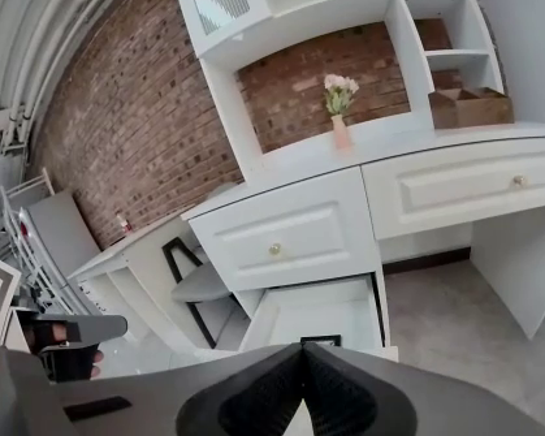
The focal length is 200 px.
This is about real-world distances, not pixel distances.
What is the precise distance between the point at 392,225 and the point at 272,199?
22.8 cm

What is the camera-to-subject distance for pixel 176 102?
41.84 inches

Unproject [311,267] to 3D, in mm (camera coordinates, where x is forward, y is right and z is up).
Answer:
(401, 82, -105)

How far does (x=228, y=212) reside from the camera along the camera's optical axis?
1.353 feet

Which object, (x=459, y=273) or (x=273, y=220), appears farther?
(x=459, y=273)

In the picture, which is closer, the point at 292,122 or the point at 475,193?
the point at 475,193

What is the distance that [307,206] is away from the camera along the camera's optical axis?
35.5 cm

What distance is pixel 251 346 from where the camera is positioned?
0.451m

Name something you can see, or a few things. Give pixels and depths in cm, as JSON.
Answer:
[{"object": "drawer", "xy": [315, 306], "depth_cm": 57.1}]

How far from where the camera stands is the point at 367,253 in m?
0.350

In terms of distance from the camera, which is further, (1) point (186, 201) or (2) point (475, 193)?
(1) point (186, 201)

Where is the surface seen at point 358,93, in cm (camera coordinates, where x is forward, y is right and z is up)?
(78.5, 36.9, 58.6)

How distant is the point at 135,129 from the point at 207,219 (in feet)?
4.173

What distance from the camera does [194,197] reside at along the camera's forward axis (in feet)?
4.132

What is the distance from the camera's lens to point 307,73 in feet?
2.696

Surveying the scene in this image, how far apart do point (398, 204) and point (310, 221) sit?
0.540 ft

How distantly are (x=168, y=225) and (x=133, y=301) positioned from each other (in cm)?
49.2

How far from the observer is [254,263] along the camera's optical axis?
44.4 cm
